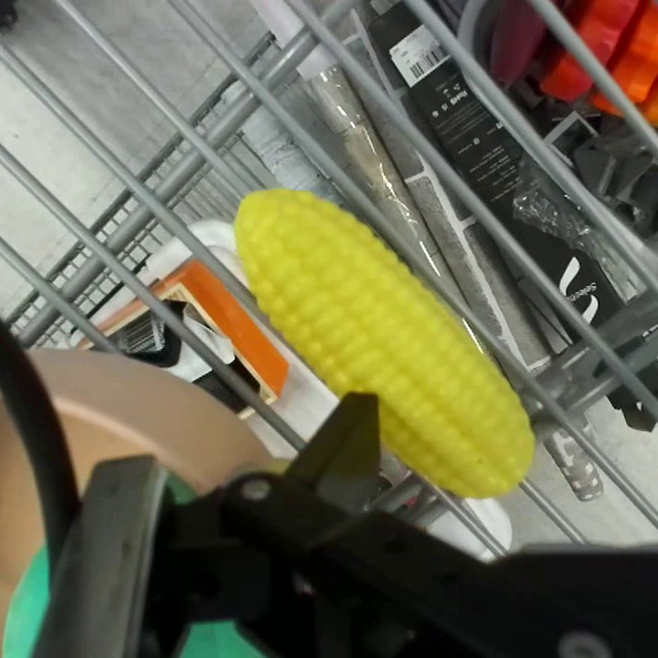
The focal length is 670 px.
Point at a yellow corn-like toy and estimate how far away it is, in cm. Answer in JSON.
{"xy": [384, 343], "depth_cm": 14.7}
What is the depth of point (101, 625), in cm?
7.9
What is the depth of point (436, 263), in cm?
72.8
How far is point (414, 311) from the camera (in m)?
0.148
